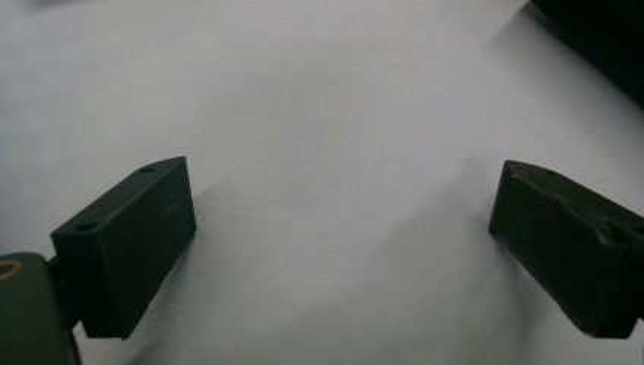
Comparing pixel [444, 311] with pixel [444, 95], the nearer to the camera is pixel [444, 311].
Between pixel [495, 347] and pixel [31, 114], the one closer to the camera is pixel [495, 347].
The camera sees pixel [306, 213] at a depth of one hundred two millimetres.
The range from the camera to pixel [296, 234] is ninety-nine millimetres.
